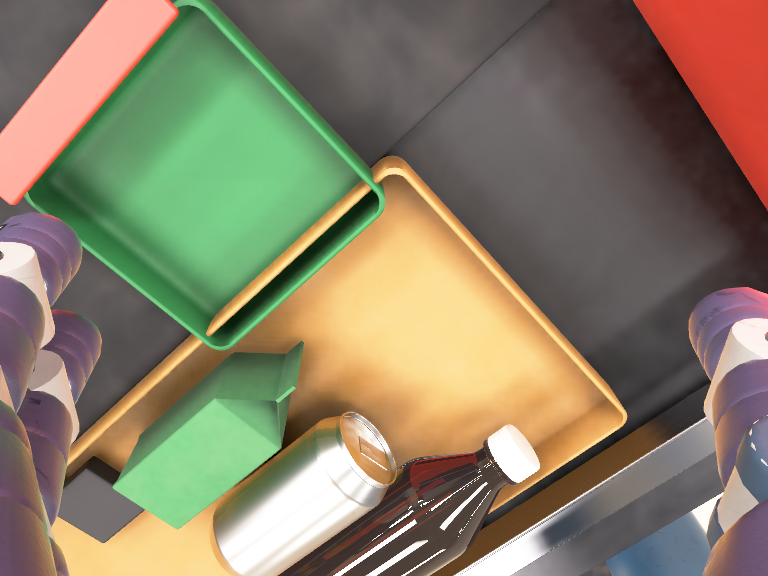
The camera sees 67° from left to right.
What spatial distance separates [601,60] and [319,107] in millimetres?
146

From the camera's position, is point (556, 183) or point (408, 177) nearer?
point (408, 177)

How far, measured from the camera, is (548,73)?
0.30 metres

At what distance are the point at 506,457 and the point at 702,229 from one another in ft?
0.58

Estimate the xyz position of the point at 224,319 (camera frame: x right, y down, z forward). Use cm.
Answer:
(-8.7, 1.7, 31.5)

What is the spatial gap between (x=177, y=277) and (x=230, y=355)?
0.06m

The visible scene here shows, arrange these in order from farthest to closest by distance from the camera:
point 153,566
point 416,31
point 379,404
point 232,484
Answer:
point 153,566 → point 379,404 → point 232,484 → point 416,31

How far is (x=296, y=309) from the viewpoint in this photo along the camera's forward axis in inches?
13.65

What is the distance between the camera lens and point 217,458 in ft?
1.08

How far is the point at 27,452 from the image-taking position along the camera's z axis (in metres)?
0.07

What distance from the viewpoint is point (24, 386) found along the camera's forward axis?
0.08 meters

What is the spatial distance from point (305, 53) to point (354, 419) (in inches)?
8.61

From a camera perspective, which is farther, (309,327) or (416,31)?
(309,327)

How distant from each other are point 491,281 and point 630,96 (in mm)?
124

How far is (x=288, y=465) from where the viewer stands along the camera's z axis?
346 mm

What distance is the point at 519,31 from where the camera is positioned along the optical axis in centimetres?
28.7

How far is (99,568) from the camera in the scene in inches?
17.21

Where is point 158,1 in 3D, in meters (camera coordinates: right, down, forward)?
(-0.089, -0.113, 0.226)

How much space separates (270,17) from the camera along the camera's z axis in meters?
0.28

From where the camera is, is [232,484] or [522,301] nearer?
[522,301]

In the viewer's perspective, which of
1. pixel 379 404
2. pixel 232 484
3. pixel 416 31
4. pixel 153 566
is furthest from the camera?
pixel 153 566

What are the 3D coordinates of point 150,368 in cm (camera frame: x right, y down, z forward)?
(-14.5, 5.0, 35.8)

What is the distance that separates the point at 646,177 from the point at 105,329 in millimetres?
326
